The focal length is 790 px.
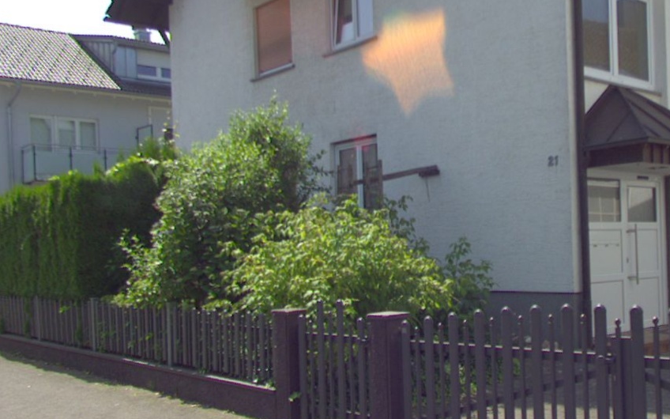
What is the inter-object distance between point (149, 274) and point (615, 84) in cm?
631

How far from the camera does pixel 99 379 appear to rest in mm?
9848

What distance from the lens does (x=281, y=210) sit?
9.33 m

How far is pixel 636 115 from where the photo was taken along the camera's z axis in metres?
9.19

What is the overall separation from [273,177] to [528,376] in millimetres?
3747

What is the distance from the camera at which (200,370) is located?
8.05 m

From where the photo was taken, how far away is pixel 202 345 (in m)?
7.95

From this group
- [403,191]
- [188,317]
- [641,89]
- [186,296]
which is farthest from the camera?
[403,191]

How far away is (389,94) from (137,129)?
20.0 m

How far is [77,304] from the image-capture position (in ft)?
35.7

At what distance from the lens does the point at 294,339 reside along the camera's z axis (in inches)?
264

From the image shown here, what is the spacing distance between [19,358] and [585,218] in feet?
28.9

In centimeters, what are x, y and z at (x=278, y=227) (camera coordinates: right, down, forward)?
(-60, 19, 864)

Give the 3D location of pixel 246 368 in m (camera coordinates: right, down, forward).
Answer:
(-0.83, 1.47, 7.48)

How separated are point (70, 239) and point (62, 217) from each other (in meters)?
0.35

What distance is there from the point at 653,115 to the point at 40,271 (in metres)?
8.76

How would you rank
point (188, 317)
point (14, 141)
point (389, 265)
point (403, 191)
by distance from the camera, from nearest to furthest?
1. point (389, 265)
2. point (188, 317)
3. point (403, 191)
4. point (14, 141)

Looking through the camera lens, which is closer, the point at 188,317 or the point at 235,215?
the point at 188,317

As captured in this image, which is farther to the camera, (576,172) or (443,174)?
(443,174)

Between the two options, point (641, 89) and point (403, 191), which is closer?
point (641, 89)

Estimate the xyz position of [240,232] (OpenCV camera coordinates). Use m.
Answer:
(-1.03, 0.26, 8.85)

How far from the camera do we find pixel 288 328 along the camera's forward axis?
6.67 m

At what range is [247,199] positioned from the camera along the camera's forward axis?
30.3 feet
